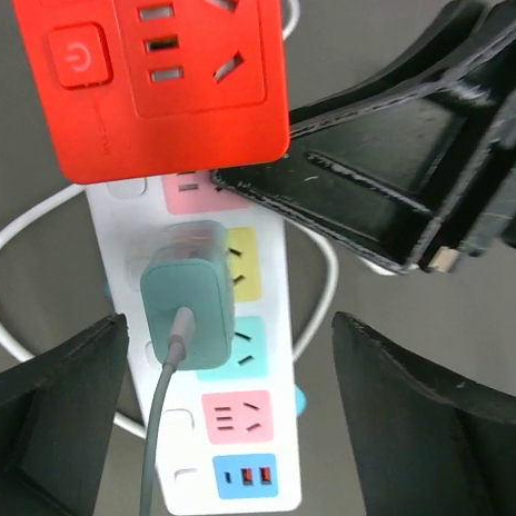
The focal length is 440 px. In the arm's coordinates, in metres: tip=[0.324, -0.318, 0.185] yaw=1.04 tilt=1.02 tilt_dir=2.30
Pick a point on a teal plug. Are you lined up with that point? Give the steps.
Teal plug: at (189, 303)
Where the gripper would land, going straight down: (223, 322)
Offset right in the picture ≈ -0.011 m
Offset up in the picture ≈ 0.007 m
Picture right, in the arm's axes = (cos(yaw), sin(yaw)) = (cos(1.04), sin(1.04)) = (0.506, 0.862)
Picture up, in the arm's axes = (-sin(yaw), cos(yaw)) = (-0.862, 0.506)
Move = offset right × picture right + offset up × picture up = -0.011 × (0.506, 0.862) + 0.007 × (-0.862, 0.506) = (-0.012, -0.006) m
Target = tip + move = (0.324, -0.318) + (-0.012, -0.006) = (0.312, -0.324) m
Length of the move = √((-0.012)² + (-0.006)²) = 0.013 m
Lined up (within 0.02 m)? 0.013 < 0.02, so yes
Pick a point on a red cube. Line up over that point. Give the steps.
Red cube: at (159, 83)
Where the gripper would land, going straight down: (223, 322)
Offset right in the picture ≈ -0.038 m
Offset up in the picture ≈ 0.058 m
Picture right, in the arm's axes = (cos(yaw), sin(yaw)) = (cos(1.04), sin(1.04)) = (0.506, 0.862)
Picture up, in the arm's axes = (-sin(yaw), cos(yaw)) = (-0.862, 0.506)
Move = offset right × picture right + offset up × picture up = -0.038 × (0.506, 0.862) + 0.058 × (-0.862, 0.506) = (-0.069, -0.003) m
Target = tip + move = (0.324, -0.318) + (-0.069, -0.003) = (0.255, -0.321) m
Length of the move = √((-0.069)² + (-0.003)²) = 0.069 m
Lined up before the move (within 0.02 m)? 0.069 ≥ 0.02, so no
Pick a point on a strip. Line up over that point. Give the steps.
Strip: at (248, 445)
Where the gripper would land, going straight down: (223, 322)
Offset right in the picture ≈ 0.044 m
Offset up in the picture ≈ -0.067 m
Picture right, in the arm's axes = (cos(yaw), sin(yaw)) = (cos(1.04), sin(1.04)) = (0.506, 0.862)
Picture up, in the arm's axes = (-sin(yaw), cos(yaw)) = (-0.862, 0.506)
Move = offset right × picture right + offset up × picture up = 0.044 × (0.506, 0.862) + (-0.067) × (-0.862, 0.506) = (0.080, 0.004) m
Target = tip + move = (0.324, -0.318) + (0.080, 0.004) = (0.404, -0.314) m
Length of the move = √(0.080² + 0.004²) = 0.080 m
Lined up before the move (within 0.02 m)? 0.080 ≥ 0.02, so no
